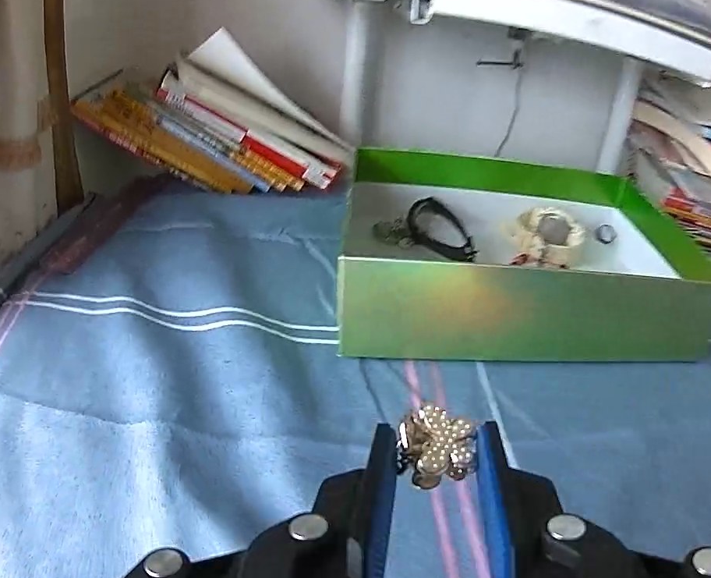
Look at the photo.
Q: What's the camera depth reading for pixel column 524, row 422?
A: ~26.2cm
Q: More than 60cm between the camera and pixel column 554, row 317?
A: No
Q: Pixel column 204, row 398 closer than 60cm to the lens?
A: Yes
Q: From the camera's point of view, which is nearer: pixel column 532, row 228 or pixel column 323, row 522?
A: Pixel column 323, row 522
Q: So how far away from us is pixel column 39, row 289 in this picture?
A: ~35.4cm
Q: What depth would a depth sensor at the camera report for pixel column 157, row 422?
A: ~25.2cm
